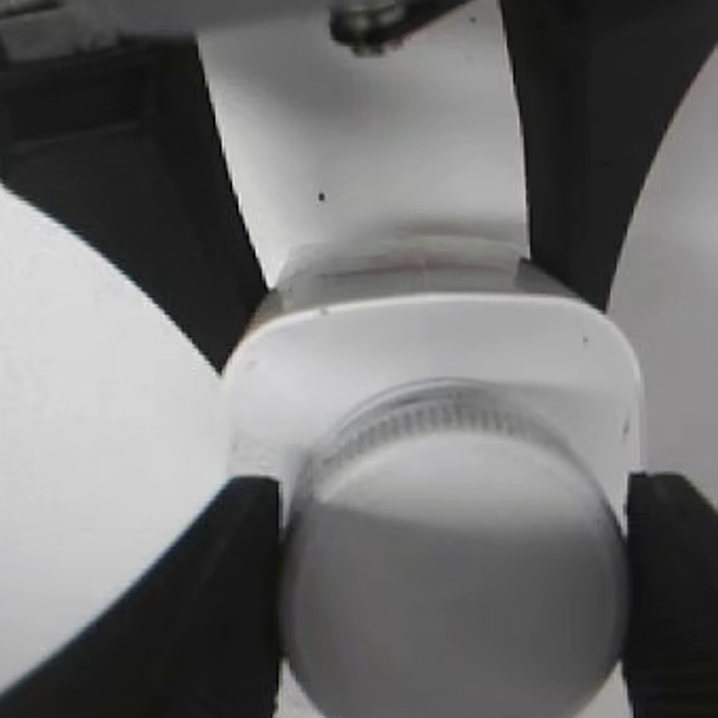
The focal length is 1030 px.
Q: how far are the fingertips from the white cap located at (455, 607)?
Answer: 1.3 cm.
